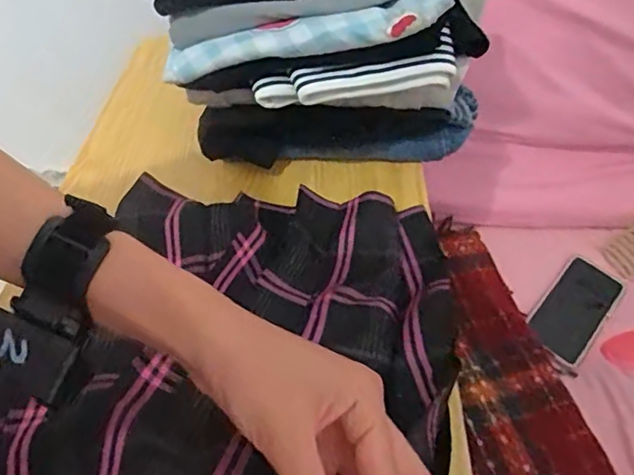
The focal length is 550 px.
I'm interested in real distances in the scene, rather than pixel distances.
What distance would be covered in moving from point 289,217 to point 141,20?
0.82 meters

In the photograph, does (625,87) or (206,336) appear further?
(625,87)

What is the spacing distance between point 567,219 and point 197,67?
64.1 centimetres

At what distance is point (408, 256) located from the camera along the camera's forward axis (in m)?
0.51

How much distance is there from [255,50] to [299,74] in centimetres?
4.5

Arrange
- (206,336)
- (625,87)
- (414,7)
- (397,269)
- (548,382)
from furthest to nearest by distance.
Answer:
1. (625,87)
2. (548,382)
3. (397,269)
4. (414,7)
5. (206,336)

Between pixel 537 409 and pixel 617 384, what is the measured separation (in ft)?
0.48

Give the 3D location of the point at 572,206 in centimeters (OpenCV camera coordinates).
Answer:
(38.5, -5.1, 86.9)

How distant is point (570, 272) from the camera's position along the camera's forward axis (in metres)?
0.87

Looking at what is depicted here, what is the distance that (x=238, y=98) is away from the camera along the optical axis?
521 millimetres

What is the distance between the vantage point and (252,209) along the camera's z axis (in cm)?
55.8

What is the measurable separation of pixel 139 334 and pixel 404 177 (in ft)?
1.26

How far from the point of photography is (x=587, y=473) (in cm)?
65.9

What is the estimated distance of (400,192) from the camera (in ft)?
2.02

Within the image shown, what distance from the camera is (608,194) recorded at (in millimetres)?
866

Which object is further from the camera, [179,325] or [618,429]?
[618,429]

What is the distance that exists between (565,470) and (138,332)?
21.68 inches

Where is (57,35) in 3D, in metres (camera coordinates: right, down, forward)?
(-0.590, -0.456, 1.170)

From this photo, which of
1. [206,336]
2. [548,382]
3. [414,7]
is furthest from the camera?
[548,382]

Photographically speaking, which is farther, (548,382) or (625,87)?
(625,87)

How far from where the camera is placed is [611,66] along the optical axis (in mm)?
793

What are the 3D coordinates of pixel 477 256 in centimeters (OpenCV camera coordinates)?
(21.5, 2.2, 77.8)

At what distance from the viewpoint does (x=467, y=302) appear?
74.3 cm
